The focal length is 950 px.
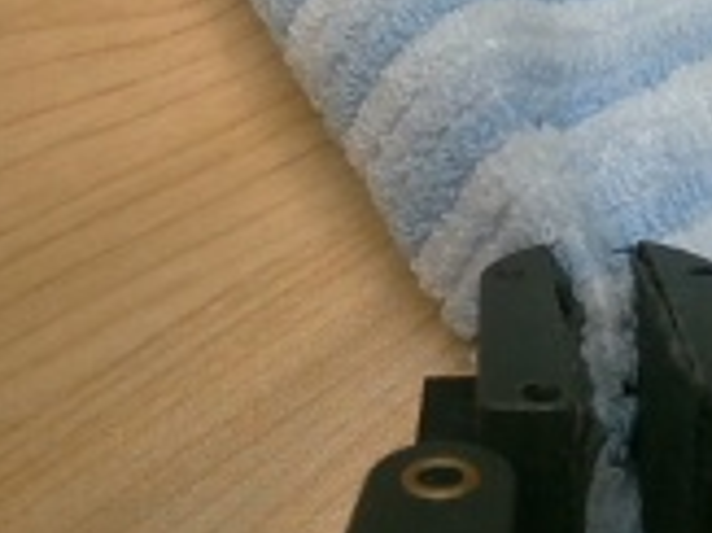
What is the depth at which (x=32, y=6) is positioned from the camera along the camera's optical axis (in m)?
0.153

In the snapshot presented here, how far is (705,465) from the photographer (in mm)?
71

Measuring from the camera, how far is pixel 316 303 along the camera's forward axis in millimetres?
123

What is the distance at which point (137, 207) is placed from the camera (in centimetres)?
13.2

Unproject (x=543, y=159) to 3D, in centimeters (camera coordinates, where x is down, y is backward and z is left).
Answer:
(-1.1, -9.8, -2.0)

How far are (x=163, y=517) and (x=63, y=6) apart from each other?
8.4 cm

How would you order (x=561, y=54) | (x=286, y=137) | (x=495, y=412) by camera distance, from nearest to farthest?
(x=495, y=412) → (x=561, y=54) → (x=286, y=137)

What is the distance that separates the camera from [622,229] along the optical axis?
9.7 centimetres

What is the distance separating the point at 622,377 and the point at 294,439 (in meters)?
0.042

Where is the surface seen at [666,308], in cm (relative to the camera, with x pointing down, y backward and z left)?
(0.4, -8.3, -2.8)

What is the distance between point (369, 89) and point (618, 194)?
0.103ft

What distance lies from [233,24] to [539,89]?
6.2 centimetres

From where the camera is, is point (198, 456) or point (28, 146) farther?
point (28, 146)

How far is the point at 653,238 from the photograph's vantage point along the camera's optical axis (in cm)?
9.7

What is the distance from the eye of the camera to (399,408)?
0.375ft

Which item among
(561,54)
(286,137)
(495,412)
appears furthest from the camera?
(286,137)

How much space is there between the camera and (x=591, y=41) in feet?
0.368

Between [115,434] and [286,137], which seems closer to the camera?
[115,434]

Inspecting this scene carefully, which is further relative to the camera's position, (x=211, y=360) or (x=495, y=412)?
(x=211, y=360)

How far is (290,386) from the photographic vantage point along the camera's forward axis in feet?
0.384

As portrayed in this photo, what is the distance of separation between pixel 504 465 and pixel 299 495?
0.151 ft

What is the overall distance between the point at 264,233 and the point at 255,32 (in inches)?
1.45

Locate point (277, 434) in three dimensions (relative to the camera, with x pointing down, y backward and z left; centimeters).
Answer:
(2.0, -11.4, 0.9)
